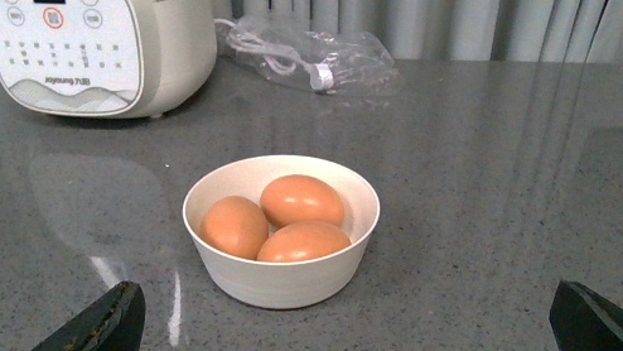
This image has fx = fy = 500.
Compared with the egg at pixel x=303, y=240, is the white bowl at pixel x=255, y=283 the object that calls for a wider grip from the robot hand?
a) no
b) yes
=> b)
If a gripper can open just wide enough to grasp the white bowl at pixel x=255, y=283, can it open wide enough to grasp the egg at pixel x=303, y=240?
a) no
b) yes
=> b)
